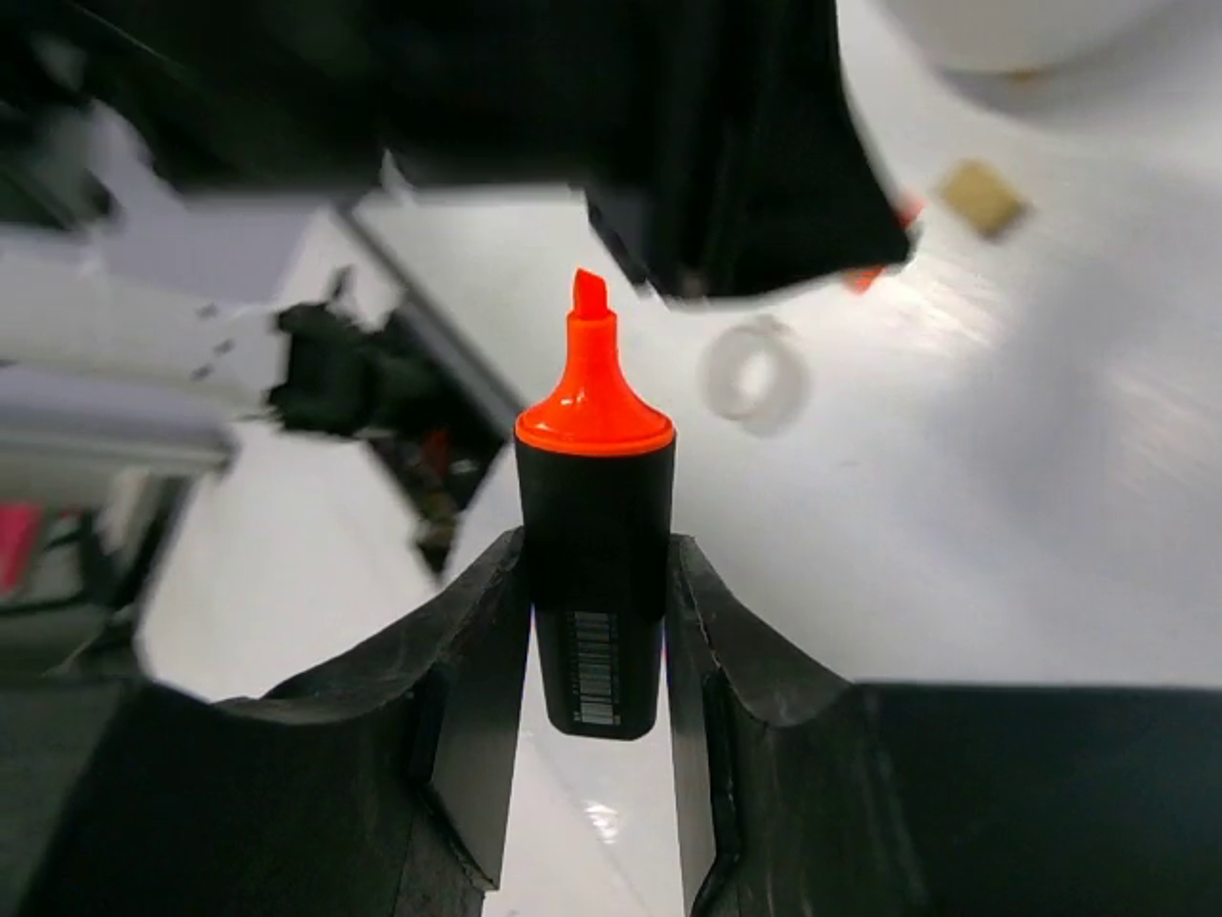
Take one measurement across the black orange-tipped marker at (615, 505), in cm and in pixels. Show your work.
True size ≈ 2.6 cm
Edges: (524, 505), (671, 505)
Size in the image = 671 − 524 = 147 px
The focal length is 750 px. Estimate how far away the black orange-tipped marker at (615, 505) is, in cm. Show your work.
Distance from the camera = focal length × true size / size in the image = 750 × 2.6 / 147 = 13.3 cm
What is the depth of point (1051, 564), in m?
0.31
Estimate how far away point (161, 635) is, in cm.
88.7
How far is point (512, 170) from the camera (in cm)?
16.7
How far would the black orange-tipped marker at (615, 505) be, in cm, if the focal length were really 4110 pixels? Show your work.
Distance from the camera = focal length × true size / size in the image = 4110 × 2.6 / 147 = 72.7 cm
